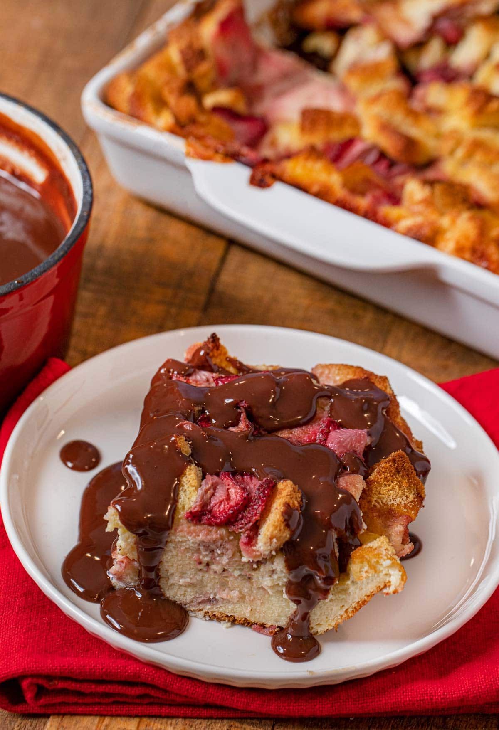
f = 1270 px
Please check if the slice of bread pudding's width goes beyond 0.2 metres. (Y/N) N
Estimate the actual length of the baking dish handle. [metres] Roughly is fine. 0.11 metres
What is the distance between the camera and the baking dish handle (metres)? Roughly is fine. 0.50 metres
Tell me the actual length of the drop of chocolate sauce at (143, 615). [metres] Roughly is fine. 0.03 metres
